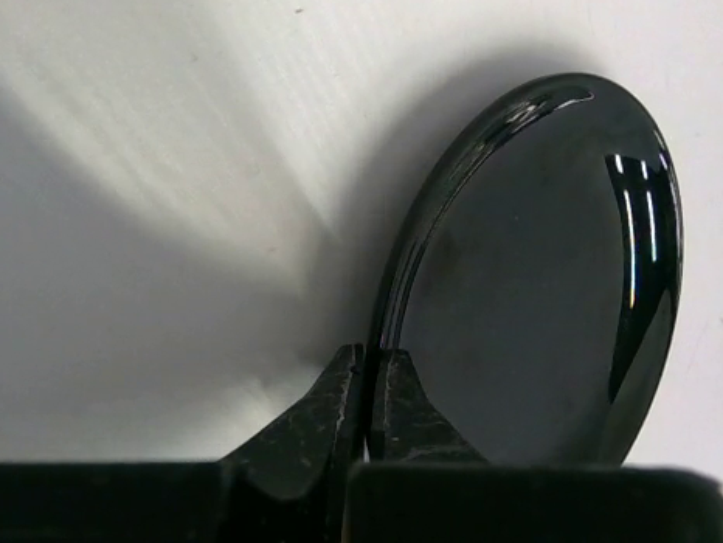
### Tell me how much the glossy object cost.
Can't tell from the photo.

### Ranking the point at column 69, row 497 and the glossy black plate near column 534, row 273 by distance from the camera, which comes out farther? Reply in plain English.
It would be the glossy black plate near column 534, row 273.

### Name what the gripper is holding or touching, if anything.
The rim of a glossy black plate-like object.

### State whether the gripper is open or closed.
The gripper is closed or nearly closed, with its fingertips close together.

